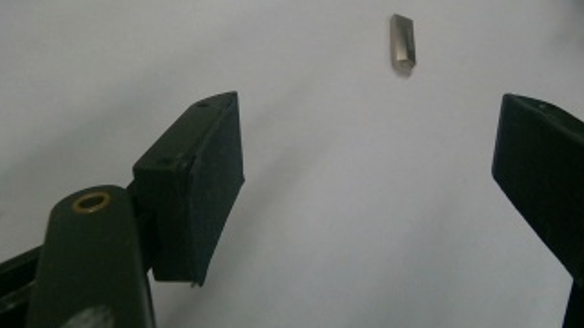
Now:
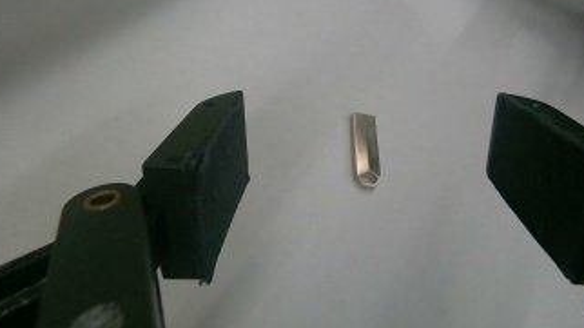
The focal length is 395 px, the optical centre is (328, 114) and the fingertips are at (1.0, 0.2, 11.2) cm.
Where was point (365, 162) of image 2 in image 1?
[403, 54]
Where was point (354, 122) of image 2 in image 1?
[394, 23]
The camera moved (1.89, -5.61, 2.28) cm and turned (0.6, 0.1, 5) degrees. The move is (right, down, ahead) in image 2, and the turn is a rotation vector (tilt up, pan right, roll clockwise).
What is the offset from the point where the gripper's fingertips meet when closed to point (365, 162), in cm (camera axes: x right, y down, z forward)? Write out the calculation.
In image 1: (403, 54)
Lens distortion: small
With the camera's turn undone = (403, 54) rotated by (-0.6, -0.1, -5) degrees = (397, 52)
Parallax in y = 52 - 162 = -110 px
Pixels from centre = 52 - 114 = -62 px
Depth = (focal length * move down - pixels from centre * move ahead) / parallax = (395 * (-5.61) - (-62) * 2.28) / (-110) = (-2215.95 - (-141.36)) / (-110) = -2074.59 / (-110) = 18.9 cm
Right of the camera = (x - centre x) * depth / focal length = (365 - 328) * 18.9 / 395 = 1.8 cm
Down from the camera = (y - centre y) * depth / focal length = (162 - 114) * 18.9 / 395 = 2.3 cm
From the fingertips = (right, down, depth) - fingertips = (1.8, 2.3, 18.9) - (1.0, 0.2, 11.2) = (0.8, 2.1, 7.7) cm
Between the fingers? no
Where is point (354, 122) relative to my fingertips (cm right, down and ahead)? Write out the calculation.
In image 1: (394, 23)
Lens distortion: small
With the camera's turn undone = (394, 23) rotated by (-0.6, -0.1, -5) degrees = (385, 22)
Parallax in y = 22 - 122 = -100 px
Pixels from centre = 22 - 114 = -92 px
Depth = (focal length * move down - pixels from centre * move ahead) / parallax = (395 * (-5.61) - (-92) * 2.28) / (-100) = (-2215.95 - (-209.76)) / (-100) = -2006.19 / (-100) = 20.1 cm
Right of the camera = (x - centre x) * depth / focal length = (354 - 328) * 20.1 / 395 = 1.3 cm
Down from the camera = (y - centre y) * depth / focal length = (122 - 114) * 20.1 / 395 = 0.4 cm
From the fingertips = (right, down, depth) - fingertips = (1.3, 0.4, 20.1) - (1.0, 0.2, 11.2) = (0.3, 0.2, 8.9) cm
Between the fingers? no
